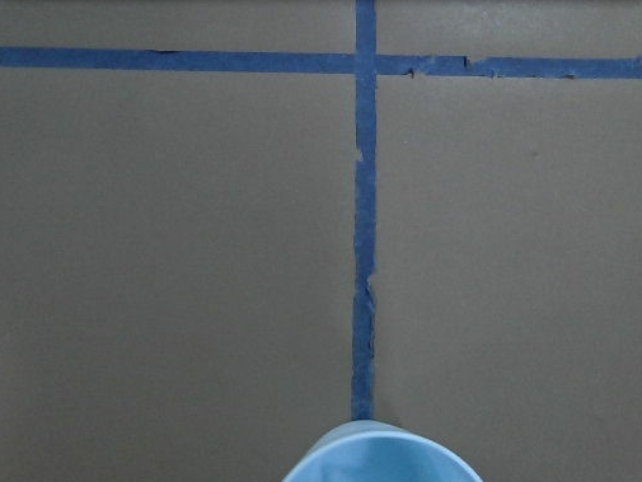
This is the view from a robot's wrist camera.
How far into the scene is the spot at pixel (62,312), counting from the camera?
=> 26.7 centimetres.
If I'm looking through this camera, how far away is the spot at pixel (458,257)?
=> 26.9 centimetres.
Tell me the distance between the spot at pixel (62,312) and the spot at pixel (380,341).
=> 14.3 centimetres.
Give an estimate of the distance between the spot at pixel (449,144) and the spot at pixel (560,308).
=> 9.1 centimetres.
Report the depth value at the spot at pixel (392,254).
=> 26.9 centimetres.
